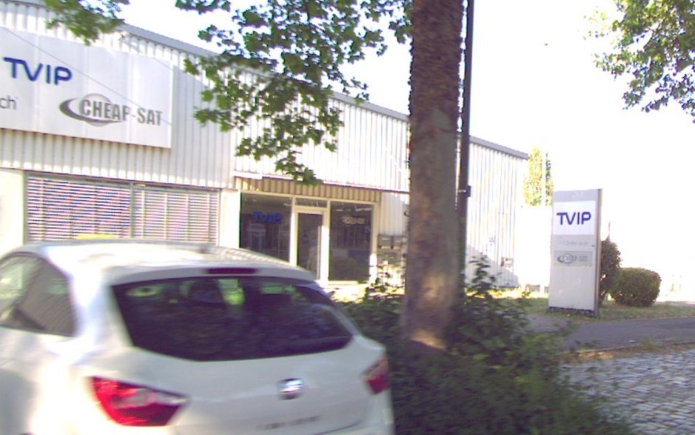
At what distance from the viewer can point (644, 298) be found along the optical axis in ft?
62.0

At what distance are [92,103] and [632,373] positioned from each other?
1347 centimetres

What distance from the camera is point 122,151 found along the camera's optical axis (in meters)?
17.9

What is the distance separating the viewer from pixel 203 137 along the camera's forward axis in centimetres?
1919

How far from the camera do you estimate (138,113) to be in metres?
18.1

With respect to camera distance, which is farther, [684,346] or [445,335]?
[684,346]

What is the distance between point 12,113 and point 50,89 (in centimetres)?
98

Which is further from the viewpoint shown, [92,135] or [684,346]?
[92,135]

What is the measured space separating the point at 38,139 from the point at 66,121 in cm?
70

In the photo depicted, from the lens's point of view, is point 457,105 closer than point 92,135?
Yes

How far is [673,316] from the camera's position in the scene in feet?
52.1

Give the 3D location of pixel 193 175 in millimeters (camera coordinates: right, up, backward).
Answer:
(-3854, 1002, -19027)

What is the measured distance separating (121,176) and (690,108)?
14118mm

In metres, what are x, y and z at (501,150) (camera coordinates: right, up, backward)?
(5.50, 2.25, -25.90)

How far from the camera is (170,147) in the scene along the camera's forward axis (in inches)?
735

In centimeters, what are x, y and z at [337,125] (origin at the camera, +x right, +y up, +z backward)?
(-12, 124, -1053)

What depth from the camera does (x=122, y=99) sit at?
17905 millimetres

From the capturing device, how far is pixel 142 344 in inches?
116

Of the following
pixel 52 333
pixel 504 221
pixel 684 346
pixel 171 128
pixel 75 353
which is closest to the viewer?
pixel 75 353

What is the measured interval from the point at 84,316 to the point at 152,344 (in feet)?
1.35

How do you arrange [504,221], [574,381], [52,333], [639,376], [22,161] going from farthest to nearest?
[504,221] > [22,161] > [639,376] > [574,381] > [52,333]

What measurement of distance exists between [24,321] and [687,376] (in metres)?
7.75

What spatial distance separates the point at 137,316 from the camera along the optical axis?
304cm
